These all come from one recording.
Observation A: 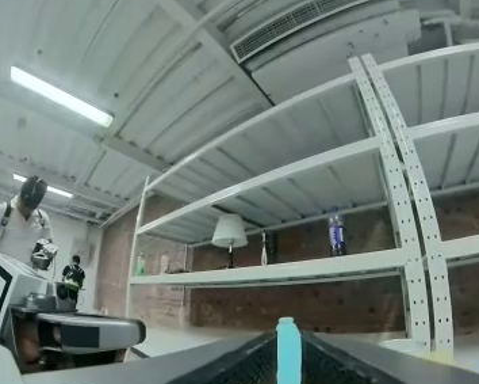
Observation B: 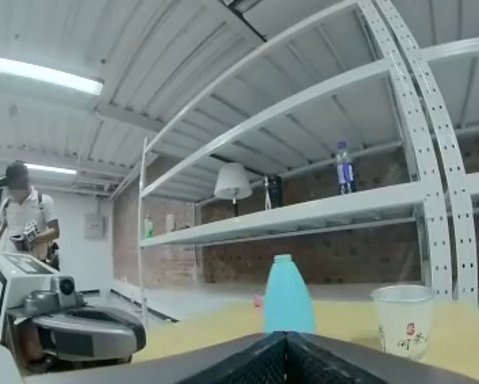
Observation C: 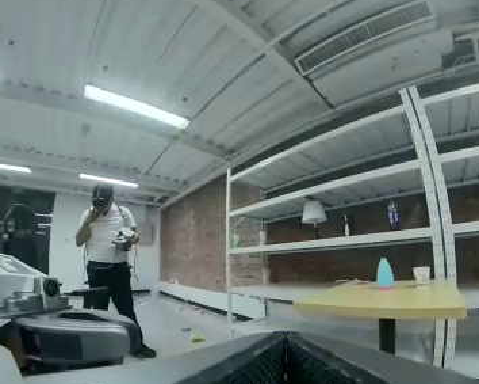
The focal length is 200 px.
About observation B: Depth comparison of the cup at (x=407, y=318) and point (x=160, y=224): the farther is point (x=160, y=224).
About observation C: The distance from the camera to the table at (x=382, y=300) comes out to 0.52 m.
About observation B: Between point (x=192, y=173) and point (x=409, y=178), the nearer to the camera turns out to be point (x=409, y=178).
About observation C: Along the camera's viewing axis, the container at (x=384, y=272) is 0.70 m out.
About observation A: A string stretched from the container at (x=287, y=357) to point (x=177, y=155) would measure 3.24 m.
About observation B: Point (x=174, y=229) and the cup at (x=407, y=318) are 1.44 m apart.
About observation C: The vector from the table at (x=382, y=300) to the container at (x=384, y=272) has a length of 0.23 m.
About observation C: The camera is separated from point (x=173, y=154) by 3.98 m.
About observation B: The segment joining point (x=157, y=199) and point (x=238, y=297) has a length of 2.44 m.
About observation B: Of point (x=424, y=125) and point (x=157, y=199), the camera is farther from point (x=157, y=199).
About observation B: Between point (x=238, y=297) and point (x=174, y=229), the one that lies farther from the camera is point (x=174, y=229).
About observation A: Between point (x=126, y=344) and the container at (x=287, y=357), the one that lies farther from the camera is the container at (x=287, y=357).
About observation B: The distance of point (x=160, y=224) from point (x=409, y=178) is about 2.97 m.
